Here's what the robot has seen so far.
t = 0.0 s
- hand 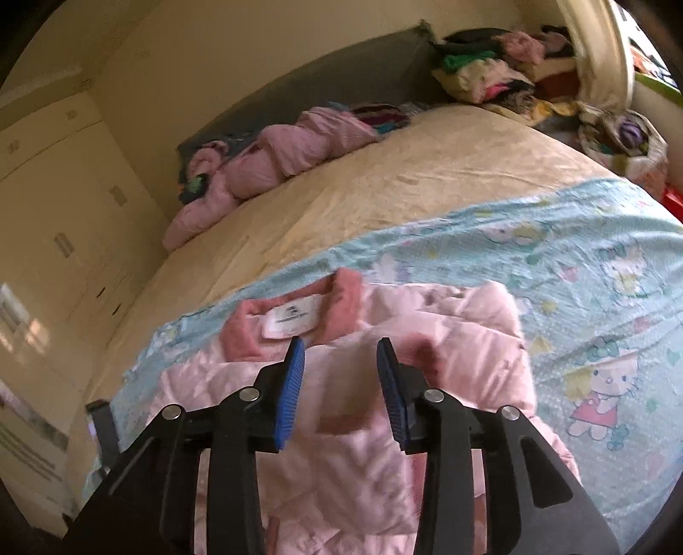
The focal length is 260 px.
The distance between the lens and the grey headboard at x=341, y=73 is 130 centimeters.
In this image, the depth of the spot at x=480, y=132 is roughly 69 centimeters.
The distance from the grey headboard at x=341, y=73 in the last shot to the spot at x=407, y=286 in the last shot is 167 centimeters.
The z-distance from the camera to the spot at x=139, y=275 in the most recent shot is 183 centimeters.
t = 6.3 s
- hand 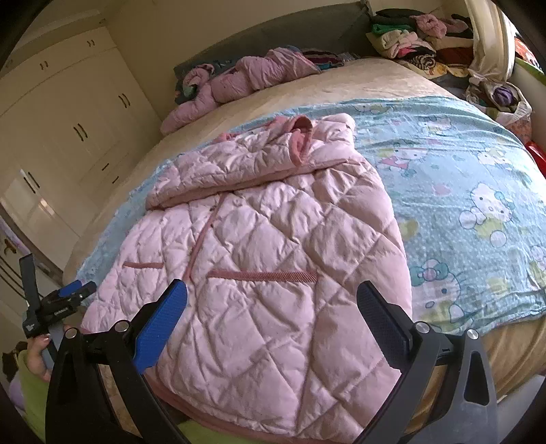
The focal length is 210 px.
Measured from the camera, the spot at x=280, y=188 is 32 centimeters away.
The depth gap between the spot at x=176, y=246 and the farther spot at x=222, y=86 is 94 centimeters.
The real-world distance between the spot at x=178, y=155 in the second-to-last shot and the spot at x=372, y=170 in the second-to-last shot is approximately 198 centimeters.
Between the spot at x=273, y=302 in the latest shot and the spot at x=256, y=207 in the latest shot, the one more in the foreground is the spot at x=273, y=302 in the latest shot.
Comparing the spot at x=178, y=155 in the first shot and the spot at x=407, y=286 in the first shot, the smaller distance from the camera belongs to the spot at x=407, y=286 in the first shot.
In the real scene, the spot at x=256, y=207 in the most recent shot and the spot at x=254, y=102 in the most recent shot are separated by 95 centimeters, point to point.
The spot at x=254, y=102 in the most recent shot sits 101 centimeters from the camera.
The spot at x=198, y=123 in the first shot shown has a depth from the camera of 163 centimeters.
